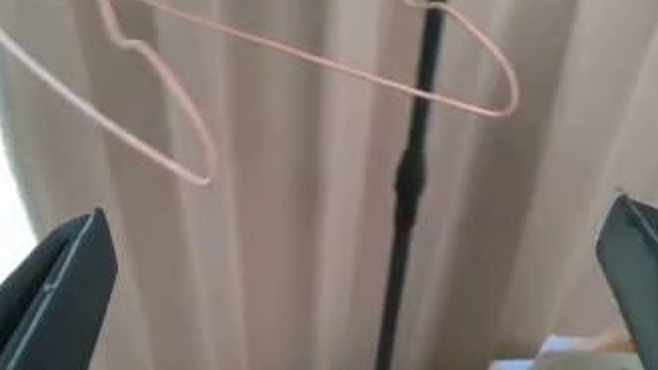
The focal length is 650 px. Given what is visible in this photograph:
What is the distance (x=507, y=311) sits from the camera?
137.5cm

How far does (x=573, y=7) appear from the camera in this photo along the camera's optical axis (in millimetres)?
950

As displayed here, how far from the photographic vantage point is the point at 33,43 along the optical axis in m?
0.713

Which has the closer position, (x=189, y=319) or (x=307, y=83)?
(x=307, y=83)

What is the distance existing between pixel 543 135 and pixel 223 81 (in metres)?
0.526

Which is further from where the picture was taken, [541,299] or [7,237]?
[541,299]

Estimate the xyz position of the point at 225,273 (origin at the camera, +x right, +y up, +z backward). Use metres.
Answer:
(-0.166, -0.141, -1.023)

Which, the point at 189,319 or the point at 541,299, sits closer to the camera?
the point at 189,319

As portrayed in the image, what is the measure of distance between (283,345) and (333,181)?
373mm

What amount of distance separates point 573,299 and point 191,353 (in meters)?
0.879

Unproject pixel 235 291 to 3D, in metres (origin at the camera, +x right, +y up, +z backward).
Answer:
(-0.158, -0.179, -1.076)

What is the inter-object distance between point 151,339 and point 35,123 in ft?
1.439

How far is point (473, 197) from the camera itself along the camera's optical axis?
3.702ft

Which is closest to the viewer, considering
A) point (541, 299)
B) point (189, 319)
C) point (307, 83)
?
point (307, 83)

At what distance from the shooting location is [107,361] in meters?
0.979

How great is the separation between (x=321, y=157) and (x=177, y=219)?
0.707 feet

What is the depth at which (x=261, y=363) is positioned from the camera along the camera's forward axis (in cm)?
120.5

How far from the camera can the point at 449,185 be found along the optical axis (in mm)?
1049

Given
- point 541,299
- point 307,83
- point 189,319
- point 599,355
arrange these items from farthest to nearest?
1. point 541,299
2. point 599,355
3. point 189,319
4. point 307,83

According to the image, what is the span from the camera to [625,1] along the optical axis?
3.246 feet

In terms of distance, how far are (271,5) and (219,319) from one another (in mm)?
499

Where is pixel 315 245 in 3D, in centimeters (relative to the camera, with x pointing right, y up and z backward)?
(-2.3, -9.5, -100.7)

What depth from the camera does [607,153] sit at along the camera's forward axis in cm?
118.4
